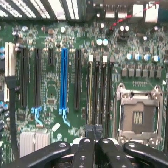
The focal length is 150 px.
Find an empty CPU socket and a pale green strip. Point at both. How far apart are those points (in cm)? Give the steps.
Empty CPU socket: at (138, 115), depth ≈ 23.0 cm
Pale green strip: at (90, 88), depth ≈ 22.8 cm
Gap in the image plane ≈ 8.6 cm
Depth gap = 23.0 − 22.8 = 0.2 cm
Straight-line distance = √(gap in the image plane² + depth gap²) = √(8.6² + 0.2²) = 8.6 cm
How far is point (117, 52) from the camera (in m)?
0.228
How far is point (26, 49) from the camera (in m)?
0.222
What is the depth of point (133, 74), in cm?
22.9
